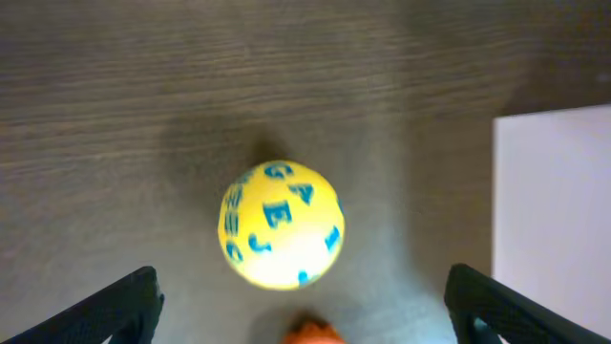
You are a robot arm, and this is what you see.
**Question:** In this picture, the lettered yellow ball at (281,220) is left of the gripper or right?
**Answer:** left

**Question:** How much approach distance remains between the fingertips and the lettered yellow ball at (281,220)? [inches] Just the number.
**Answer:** 1.7

